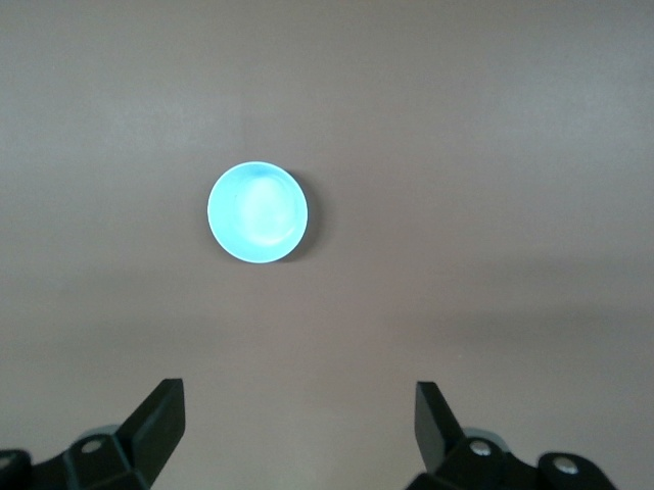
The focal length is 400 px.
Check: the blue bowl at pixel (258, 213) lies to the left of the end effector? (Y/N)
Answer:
Y
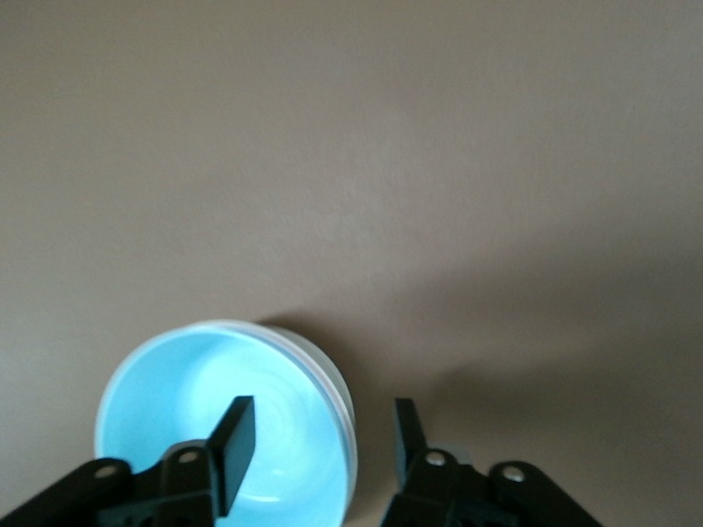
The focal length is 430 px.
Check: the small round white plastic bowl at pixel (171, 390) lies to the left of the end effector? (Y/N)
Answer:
Y
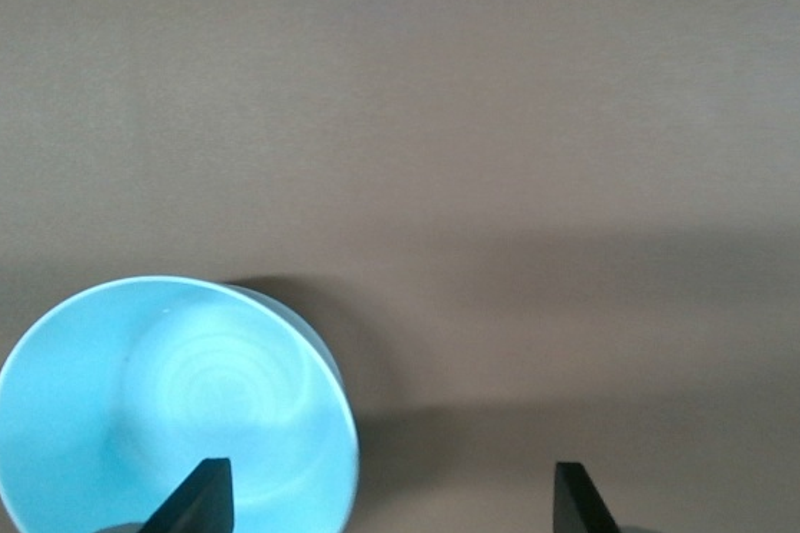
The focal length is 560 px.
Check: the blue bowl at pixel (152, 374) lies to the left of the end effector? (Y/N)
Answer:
Y
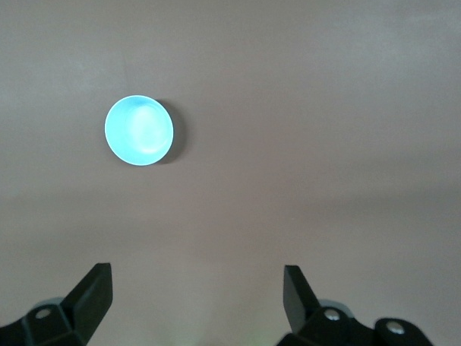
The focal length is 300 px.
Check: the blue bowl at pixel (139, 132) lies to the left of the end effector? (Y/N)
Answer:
Y
